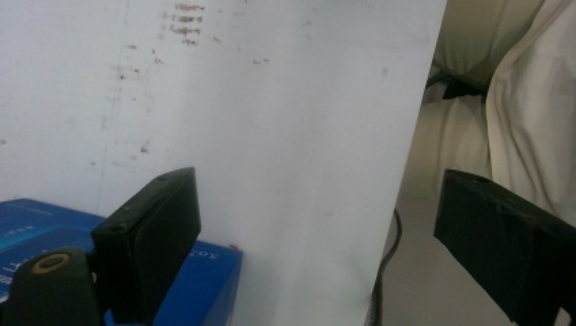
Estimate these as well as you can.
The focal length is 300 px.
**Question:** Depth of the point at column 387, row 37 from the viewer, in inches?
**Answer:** 10.9

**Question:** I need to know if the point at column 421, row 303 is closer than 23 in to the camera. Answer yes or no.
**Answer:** no

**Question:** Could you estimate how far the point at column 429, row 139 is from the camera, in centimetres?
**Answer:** 41.6

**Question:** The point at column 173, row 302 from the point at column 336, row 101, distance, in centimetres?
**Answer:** 21.8

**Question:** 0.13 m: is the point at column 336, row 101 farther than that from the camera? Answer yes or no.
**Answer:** yes

